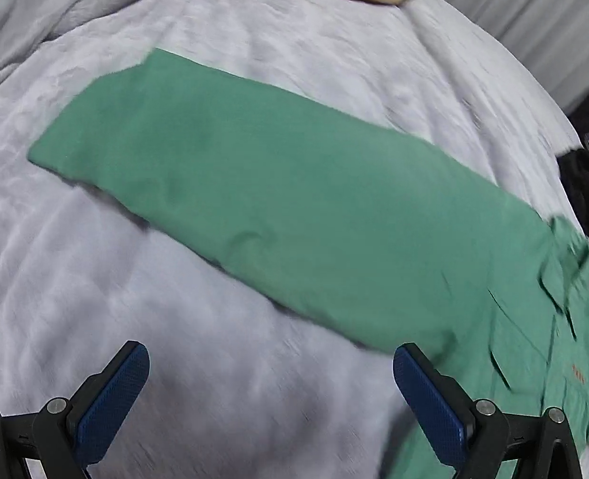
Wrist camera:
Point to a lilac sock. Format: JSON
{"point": null}
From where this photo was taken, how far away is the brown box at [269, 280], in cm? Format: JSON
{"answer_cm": null}
distance from camera to the bed at [30, 315], in cm? Format: JSON
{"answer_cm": 12.2}
